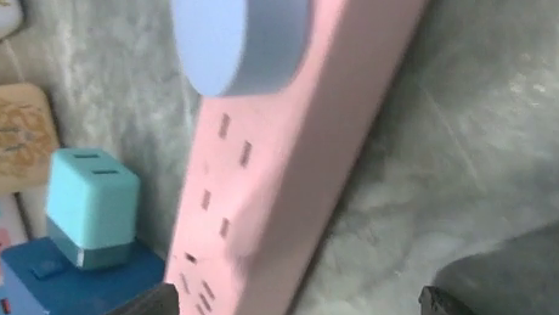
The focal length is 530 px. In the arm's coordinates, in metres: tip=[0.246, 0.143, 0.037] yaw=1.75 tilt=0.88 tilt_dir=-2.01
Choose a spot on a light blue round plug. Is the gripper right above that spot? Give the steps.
Light blue round plug: at (237, 6)
Where the gripper would land: (364, 262)
Gap right in the image ≈ 0.007 m (measured in the arm's xy plane; from this camera angle, the point appears left of the landing spot)
Gap up in the image ≈ 0.075 m
Image right, in the arm's axes = (cos(yaw), sin(yaw)) = (cos(1.75), sin(1.75)) = (-0.178, 0.984)
Image up, in the arm's axes = (-sin(yaw), cos(yaw)) = (-0.984, -0.178)
Move = gap right · image right + gap up · image up = 0.007 · (-0.178, 0.984) + 0.075 · (-0.984, -0.178) = (-0.075, -0.006) m
Target = tip + move = (0.246, 0.143) + (-0.075, -0.006) = (0.171, 0.137) m
Distance to move = √((-0.075)² + (-0.006)²) = 0.075 m
Lined up (within 0.02 m)? 0.075 ≥ 0.02, so no
